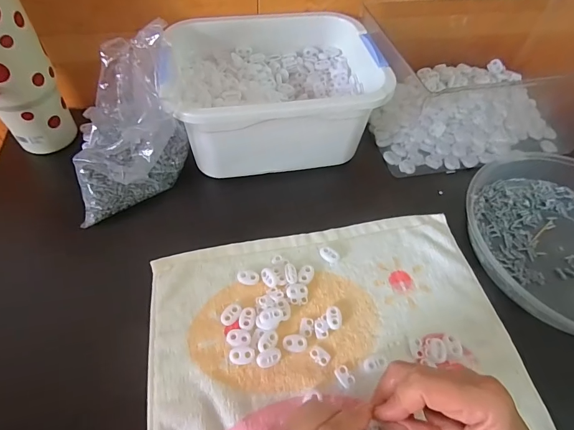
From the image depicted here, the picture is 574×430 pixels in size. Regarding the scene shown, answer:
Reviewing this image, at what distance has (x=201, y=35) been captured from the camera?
1.468 feet

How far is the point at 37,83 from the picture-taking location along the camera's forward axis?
39.7 centimetres

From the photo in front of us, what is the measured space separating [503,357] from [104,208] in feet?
1.42

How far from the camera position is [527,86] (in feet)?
1.83

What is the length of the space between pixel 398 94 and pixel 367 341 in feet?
1.21

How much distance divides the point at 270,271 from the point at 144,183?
0.602 ft

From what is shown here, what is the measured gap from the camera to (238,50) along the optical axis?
0.48 metres

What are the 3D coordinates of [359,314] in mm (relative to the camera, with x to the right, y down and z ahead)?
(71, 98, 360)

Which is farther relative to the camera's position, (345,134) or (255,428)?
(345,134)

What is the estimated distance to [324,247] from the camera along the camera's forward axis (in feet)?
1.31

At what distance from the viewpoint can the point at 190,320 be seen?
34.4cm

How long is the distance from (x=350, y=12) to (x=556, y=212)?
14.48 inches

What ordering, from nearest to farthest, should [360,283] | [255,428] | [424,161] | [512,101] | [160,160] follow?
[255,428] < [360,283] < [160,160] < [424,161] < [512,101]

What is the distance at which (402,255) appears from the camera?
0.40m

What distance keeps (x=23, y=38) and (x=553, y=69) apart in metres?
0.78

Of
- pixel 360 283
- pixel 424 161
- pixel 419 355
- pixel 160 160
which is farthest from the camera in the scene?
pixel 424 161

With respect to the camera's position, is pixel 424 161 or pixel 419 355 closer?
pixel 419 355

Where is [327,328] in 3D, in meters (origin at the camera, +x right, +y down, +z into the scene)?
(0.038, 0.107, 0.346)

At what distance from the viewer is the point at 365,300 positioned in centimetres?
36.9

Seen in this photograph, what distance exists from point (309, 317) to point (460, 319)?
15.0cm

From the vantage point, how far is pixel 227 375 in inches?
12.56

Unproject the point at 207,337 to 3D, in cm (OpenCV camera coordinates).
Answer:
(-7.4, 11.3, 33.6)

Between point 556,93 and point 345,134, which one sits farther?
point 556,93
